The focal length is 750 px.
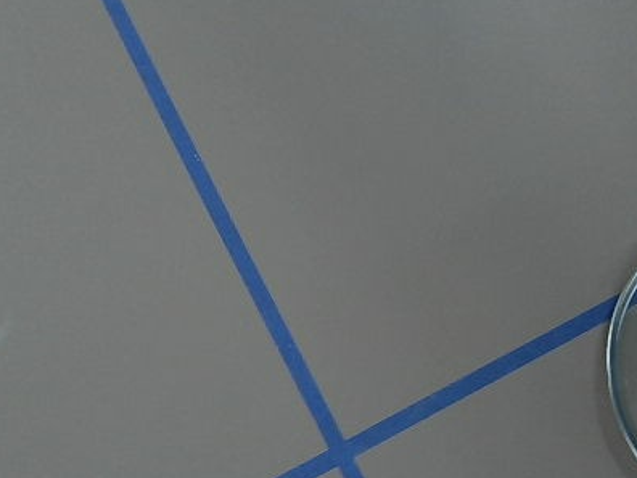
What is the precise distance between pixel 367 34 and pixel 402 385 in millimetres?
204

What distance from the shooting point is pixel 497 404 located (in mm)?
413

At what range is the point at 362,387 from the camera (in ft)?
1.361

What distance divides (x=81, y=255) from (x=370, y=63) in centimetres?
19.9

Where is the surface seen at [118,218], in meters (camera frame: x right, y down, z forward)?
(-0.113, -0.012, 0.428)

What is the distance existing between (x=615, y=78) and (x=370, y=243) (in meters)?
0.175

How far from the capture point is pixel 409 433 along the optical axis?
0.412 meters

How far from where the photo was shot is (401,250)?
424mm

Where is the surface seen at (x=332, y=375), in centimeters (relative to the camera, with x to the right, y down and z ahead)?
(0.8, 7.6, 41.6)

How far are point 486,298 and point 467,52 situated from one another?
0.145m

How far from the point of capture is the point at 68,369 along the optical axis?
16.45 inches

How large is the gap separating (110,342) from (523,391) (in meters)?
0.232

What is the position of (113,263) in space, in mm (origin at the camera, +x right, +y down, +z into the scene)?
(-115, 14, 424)

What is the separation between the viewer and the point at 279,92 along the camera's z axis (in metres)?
0.435

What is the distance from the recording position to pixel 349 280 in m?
0.422

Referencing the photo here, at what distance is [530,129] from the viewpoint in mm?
431

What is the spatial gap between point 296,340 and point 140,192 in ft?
0.402

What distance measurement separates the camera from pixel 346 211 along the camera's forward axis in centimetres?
42.7
